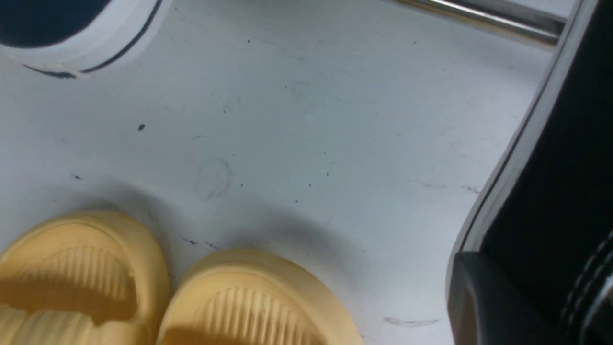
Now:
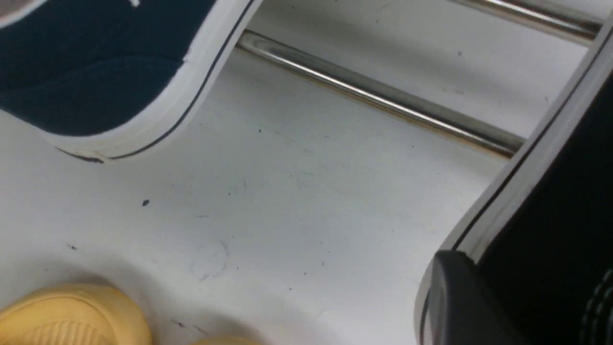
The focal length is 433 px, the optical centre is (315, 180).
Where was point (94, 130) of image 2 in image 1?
[55, 38]
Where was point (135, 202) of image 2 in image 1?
[128, 128]
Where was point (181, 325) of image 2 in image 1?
[191, 243]
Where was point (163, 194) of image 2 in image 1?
[158, 116]
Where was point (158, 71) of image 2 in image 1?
out of view
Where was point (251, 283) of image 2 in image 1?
[256, 198]
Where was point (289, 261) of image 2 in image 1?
[293, 173]
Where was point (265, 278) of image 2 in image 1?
[269, 192]
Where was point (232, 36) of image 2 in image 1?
out of view
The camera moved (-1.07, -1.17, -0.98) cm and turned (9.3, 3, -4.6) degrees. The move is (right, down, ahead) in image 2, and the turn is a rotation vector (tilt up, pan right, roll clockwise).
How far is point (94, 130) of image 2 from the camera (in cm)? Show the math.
Match in image 1: (55, 38)
Lens distortion: small
Without the rotation = (55, 38) rotated by (-9.3, -3, 4.6) degrees = (45, 89)
Parallax in x = 45 − 94 = -49 px
Pixels from centre = 45 − 315 = -270 px
Depth = (focal length × move right − pixels from centre × move ahead) / parallax = (433 × (-1.07) − (-270) × (-0.98)) / (-49) = (-463.31 − 264.6) / (-49) = -727.91 / (-49) = 14.9 cm
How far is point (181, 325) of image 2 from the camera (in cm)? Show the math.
Match in image 1: (191, 243)
Lens distortion: small
Without the rotation = (191, 243) rotated by (-9.3, -3, 4.6) degrees = (153, 307)
Parallax in x = 153 − 181 = -28 px
Pixels from centre = 153 − 315 = -162 px
Depth = (focal length × move right − pixels from centre × move ahead) / parallax = (433 × (-1.07) − (-162) × (-0.98)) / (-28) = (-463.31 − 158.76) / (-28) = -622.07 / (-28) = 22.2 cm
